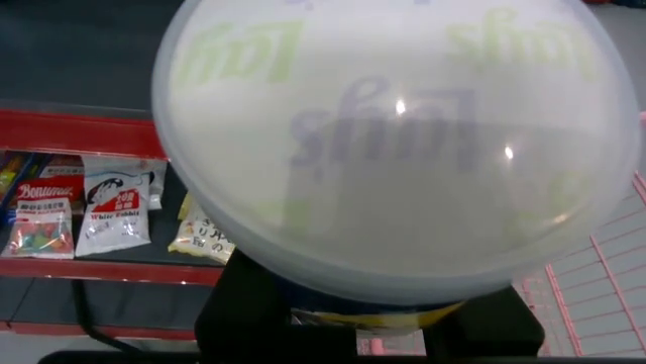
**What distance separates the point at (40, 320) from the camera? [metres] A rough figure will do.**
Depth: 0.96 metres.

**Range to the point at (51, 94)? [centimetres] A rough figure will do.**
I'd say 32 centimetres.

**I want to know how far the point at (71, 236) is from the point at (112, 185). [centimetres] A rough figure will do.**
Straight line: 12 centimetres.

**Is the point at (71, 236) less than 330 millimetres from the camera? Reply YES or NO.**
NO

